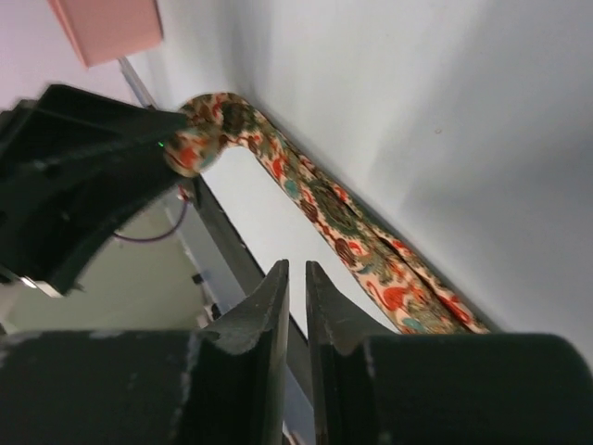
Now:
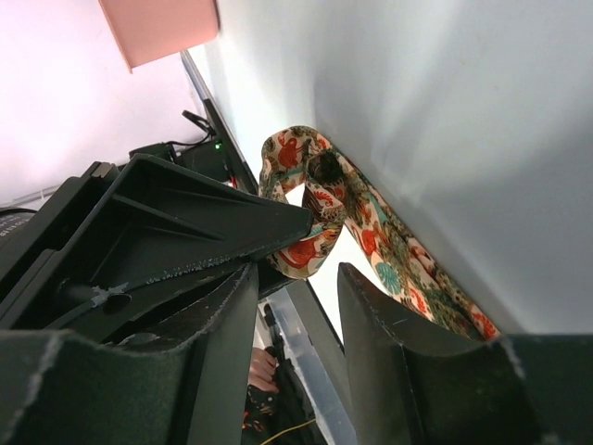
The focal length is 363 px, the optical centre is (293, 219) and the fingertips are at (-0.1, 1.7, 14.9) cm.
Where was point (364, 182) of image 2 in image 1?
[273, 126]
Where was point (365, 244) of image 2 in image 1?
[275, 171]
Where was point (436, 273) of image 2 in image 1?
[316, 171]
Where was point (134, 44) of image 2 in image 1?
[90, 44]
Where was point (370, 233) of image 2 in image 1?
[277, 160]
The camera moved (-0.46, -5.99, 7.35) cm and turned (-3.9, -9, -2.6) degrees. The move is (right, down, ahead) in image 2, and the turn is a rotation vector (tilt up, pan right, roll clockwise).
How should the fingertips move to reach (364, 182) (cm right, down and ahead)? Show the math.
Match in image 1: (273, 126)
Lens distortion: small
Without the rotation = (273, 126) rotated by (3.9, 9, 2.6) degrees = (335, 99)
Shift in y = 99 − 182 = -83 px
Pixels from centre = 99 − 219 = -120 px
Depth = (focal length × move down − pixels from centre × move ahead) / shift = (363 × (-5.99) − (-120) × 7.35) / (-83) = (-2174.37 − (-882)) / (-83) = -1292.37 / (-83) = 15.6 cm
Right of the camera = (x − centre x) × depth / focal length = (364 − 293) × 15.6 / 363 = 3.1 cm
Down from the camera = (y − centre y) × depth / focal length = (182 − 219) × 15.6 / 363 = -1.6 cm
Offset = (right, down, depth) − fingertips = (3.1, -1.6, 15.6) − (-0.1, 1.7, 14.9) = (3.2, -3.3, 0.7) cm
Between the fingers? no
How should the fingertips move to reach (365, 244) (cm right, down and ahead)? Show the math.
Match in image 1: (275, 171)
Lens distortion: small
Without the rotation = (275, 171) rotated by (3.9, 9, 2.6) degrees = (335, 146)
Shift in y = 146 − 244 = -98 px
Pixels from centre = 146 − 219 = -73 px
Depth = (focal length × move down − pixels from centre × move ahead) / shift = (363 × (-5.99) − (-73) × 7.35) / (-98) = (-2174.37 − (-536.55)) / (-98) = -1637.82 / (-98) = 16.7 cm
Right of the camera = (x − centre x) × depth / focal length = (365 − 293) × 16.7 / 363 = 3.3 cm
Down from the camera = (y − centre y) × depth / focal length = (244 − 219) × 16.7 / 363 = 1.2 cm
Offset = (right, down, depth) − fingertips = (3.3, 1.2, 16.7) − (-0.1, 1.7, 14.9) = (3.4, -0.5, 1.8) cm
Between the fingers? maybe
